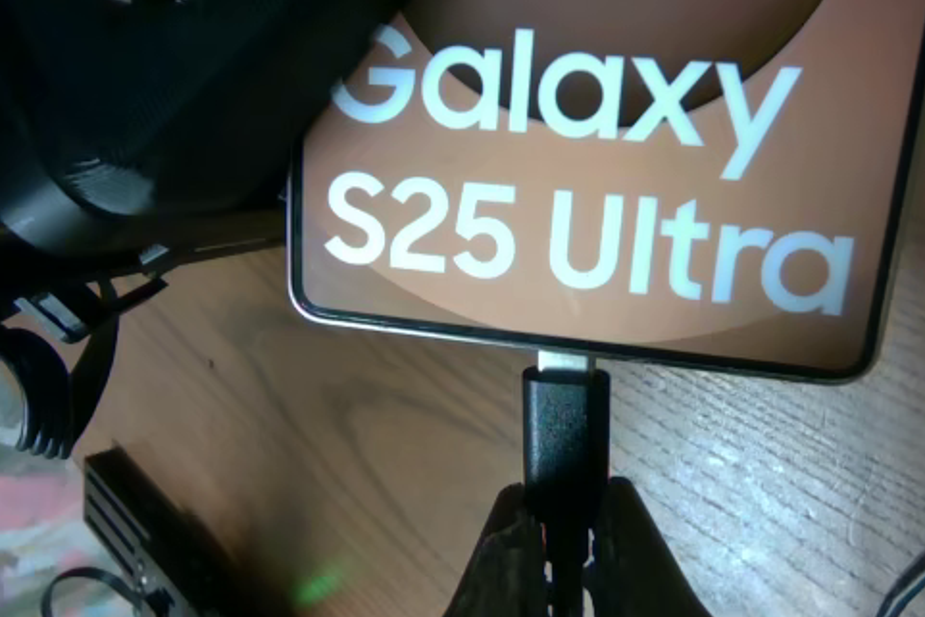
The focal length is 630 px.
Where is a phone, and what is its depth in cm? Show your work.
Location: (602, 162)
Edges: (327, 110), (906, 174)
Size in pixels = √((906 − 327)² + (174 − 110)²) = 583 px
Real size ≈ 6.9 cm
Depth = focal length × real size ÷ size in pixels = 630 × 6.9 ÷ 583 = 7.5 cm
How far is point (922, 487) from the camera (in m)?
0.167
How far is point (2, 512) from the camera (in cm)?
81.6
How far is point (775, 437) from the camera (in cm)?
18.7
